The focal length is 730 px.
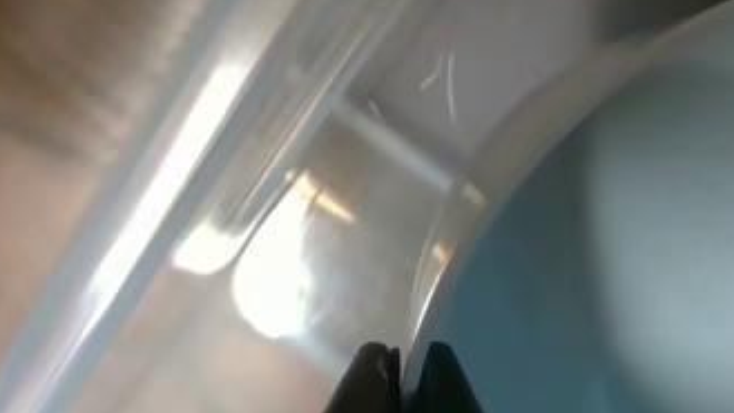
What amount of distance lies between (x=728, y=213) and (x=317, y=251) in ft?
0.412

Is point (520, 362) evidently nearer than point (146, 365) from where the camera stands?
Yes

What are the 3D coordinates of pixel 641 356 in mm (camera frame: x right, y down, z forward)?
(50, 27, 134)

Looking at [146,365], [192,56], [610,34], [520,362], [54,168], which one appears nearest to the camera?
[520,362]

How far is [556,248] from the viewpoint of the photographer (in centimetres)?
12.8

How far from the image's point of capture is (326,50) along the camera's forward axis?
195mm

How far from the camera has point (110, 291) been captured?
0.242 m

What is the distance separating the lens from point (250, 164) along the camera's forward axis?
0.214 m

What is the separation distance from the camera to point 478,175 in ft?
0.668

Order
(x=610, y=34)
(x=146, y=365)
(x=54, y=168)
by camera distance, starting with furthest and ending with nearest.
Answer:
(x=146, y=365), (x=54, y=168), (x=610, y=34)

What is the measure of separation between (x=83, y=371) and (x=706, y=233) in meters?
0.211

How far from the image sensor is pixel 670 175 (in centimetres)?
12.5

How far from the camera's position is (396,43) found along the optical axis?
191 millimetres

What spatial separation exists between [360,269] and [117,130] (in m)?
0.083

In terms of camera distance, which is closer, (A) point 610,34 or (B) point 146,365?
(A) point 610,34

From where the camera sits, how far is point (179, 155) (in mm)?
216

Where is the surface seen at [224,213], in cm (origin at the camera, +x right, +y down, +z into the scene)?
(-4.3, 0.2, 22.2)

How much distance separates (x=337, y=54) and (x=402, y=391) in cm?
12.9

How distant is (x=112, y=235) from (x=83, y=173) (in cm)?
2.2

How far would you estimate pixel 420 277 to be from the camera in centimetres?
22.1

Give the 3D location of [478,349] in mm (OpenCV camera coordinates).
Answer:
(19, 24, 124)

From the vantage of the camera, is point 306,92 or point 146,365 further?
point 146,365

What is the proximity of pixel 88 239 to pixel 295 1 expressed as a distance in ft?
0.342
